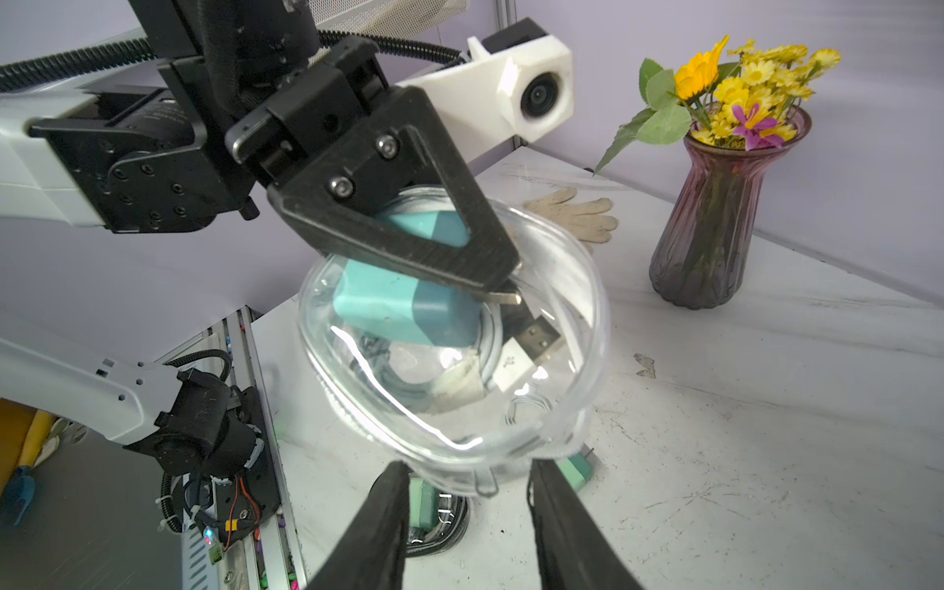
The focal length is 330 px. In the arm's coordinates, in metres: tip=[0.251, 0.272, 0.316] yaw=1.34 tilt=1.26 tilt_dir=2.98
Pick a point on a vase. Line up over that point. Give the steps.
Vase: at (699, 256)
Where the gripper would land: (468, 477)
Gap right in the picture ≈ 0.237 m
Gap up in the picture ≈ 0.275 m
Picture right, in the arm's axes = (cos(yaw), sin(yaw)) = (cos(1.34), sin(1.34)) = (0.229, 0.973)
Picture up, in the arm's axes = (-sin(yaw), cos(yaw)) = (-0.973, 0.229)
Move = gap right × picture right + gap up × picture up = 0.237 × (0.229, 0.973) + 0.275 × (-0.973, 0.229) = (-0.213, 0.294) m
New position = tip + move = (0.251, 0.272) + (-0.213, 0.294) = (0.038, 0.566) m
Length of the move = √((-0.213)² + 0.294²) = 0.363 m
Already lined up (within 0.02 m)? 0.363 ≥ 0.02, so no
